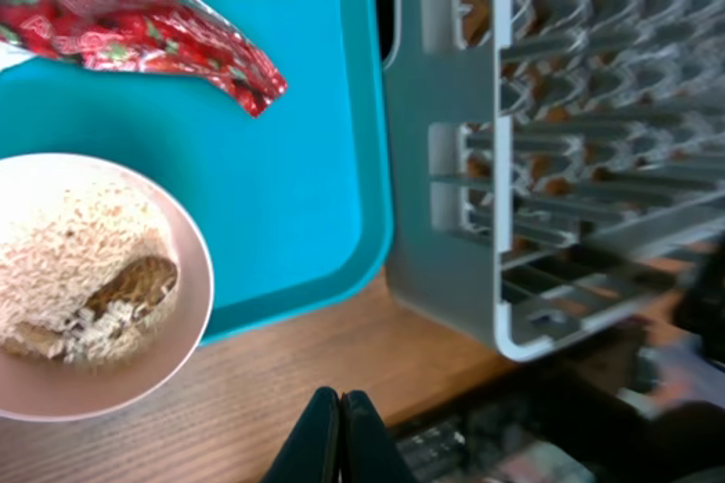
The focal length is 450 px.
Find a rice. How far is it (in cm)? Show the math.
Location: (68, 278)
Edges: (44, 184), (89, 365)
Span in pixels = √((89 - 44)² + (365 - 184)²) = 187 px
Actual span ≈ 8.9 cm
Depth = focal length · actual span / span in pixels = 450 · 8.9 / 187 = 21.4 cm
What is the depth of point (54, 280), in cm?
21.3
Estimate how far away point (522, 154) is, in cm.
33.0
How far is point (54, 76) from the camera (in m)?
0.210
